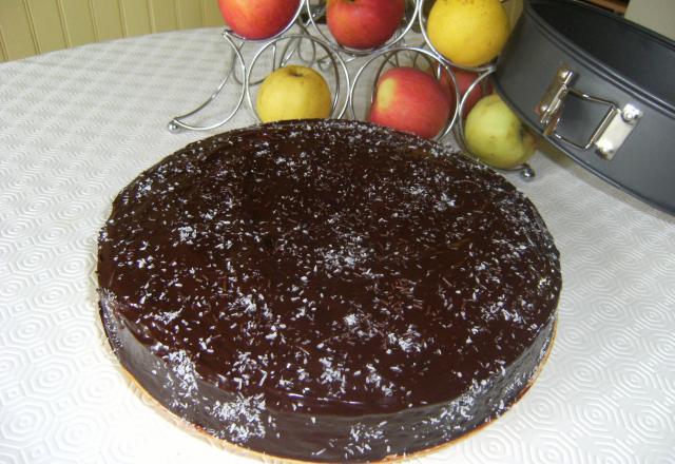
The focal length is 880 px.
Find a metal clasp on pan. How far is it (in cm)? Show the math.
Location: (601, 132)
Edges: (543, 96), (627, 136)
Size in the image = √((627 − 543)² + (136 − 96)²) = 93 px
Real size ≈ 6.8 cm
Depth = focal length × real size ÷ size in the image = 880 × 6.8 ÷ 93 = 64.3 cm
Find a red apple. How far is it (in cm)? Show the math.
Location: (410, 102)
Edges: (375, 90), (448, 116)
Size in the image = √((448 − 375)² + (116 − 90)²) = 77 px
Real size ≈ 6.7 cm
Depth = focal length × real size ÷ size in the image = 880 × 6.7 ÷ 77 = 76.6 cm
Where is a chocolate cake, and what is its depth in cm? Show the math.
Location: (326, 291)
Edges: (98, 272), (554, 307)
Size in the image = √((554 − 98)² + (307 − 272)²) = 457 px
Real size ≈ 30.3 cm
Depth = focal length × real size ÷ size in the image = 880 × 30.3 ÷ 457 = 58.3 cm
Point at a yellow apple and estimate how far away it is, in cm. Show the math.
Location: (293, 95)
Edges: (256, 100), (329, 92)
Size in the image = √((329 − 256)² + (100 − 92)²) = 73 px
Real size ≈ 6.5 cm
Depth = focal length × real size ÷ size in the image = 880 × 6.5 ÷ 73 = 78.4 cm
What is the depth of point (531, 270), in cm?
61.1
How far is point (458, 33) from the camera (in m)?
0.74
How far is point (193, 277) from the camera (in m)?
0.58
